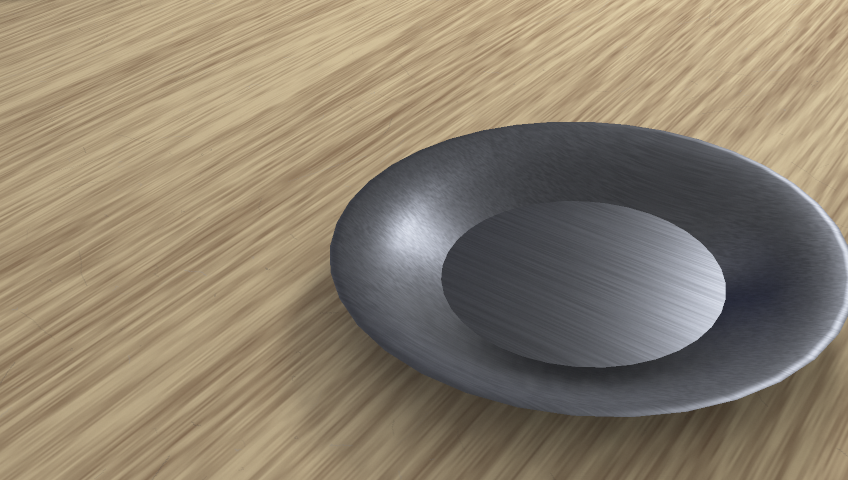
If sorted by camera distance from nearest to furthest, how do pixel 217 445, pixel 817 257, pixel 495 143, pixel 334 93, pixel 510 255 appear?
pixel 217 445 < pixel 817 257 < pixel 510 255 < pixel 495 143 < pixel 334 93

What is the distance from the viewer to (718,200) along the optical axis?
35.9cm

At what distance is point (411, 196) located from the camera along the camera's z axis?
0.365 metres

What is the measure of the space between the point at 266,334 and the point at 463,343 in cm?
6.9

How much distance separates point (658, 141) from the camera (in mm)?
386

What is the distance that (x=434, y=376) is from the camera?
0.893 feet

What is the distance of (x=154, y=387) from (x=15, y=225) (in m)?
0.127

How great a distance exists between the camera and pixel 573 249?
34.9 cm

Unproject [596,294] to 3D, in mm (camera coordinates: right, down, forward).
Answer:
(59, 19, 327)

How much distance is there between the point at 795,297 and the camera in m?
0.305

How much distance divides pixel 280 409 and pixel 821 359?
0.169m

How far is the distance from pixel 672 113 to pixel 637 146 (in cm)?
6.9

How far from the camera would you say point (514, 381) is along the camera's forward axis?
0.277 meters

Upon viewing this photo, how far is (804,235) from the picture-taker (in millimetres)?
329

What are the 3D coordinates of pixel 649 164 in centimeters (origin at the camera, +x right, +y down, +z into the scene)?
(8.9, -3.0, 38.0)

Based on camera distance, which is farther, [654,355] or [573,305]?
[573,305]

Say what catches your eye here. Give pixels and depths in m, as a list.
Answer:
- plate [591, 269]: 0.339 m

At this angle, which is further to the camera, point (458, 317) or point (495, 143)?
point (495, 143)
